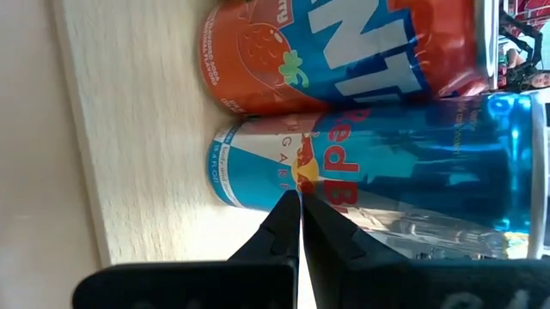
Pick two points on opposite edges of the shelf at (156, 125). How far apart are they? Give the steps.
Physical size ≈ 7.2 cm
Endpoints: (79, 140), (224, 113)
Size in the image = √((224 - 79)² + (140 - 113)²) = 147 px
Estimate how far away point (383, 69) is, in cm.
8.8
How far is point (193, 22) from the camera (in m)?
0.142
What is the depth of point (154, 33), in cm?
12.7
